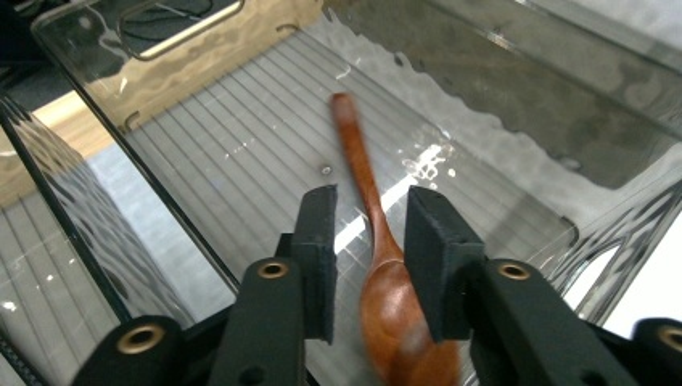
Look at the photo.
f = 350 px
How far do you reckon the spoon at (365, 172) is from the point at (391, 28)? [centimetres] 8.5 cm
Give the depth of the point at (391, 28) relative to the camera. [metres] 0.202 m
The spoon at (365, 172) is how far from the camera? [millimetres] 205 mm
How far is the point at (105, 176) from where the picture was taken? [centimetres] 21.6 cm
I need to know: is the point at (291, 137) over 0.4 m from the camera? Nope
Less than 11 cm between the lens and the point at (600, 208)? Nope
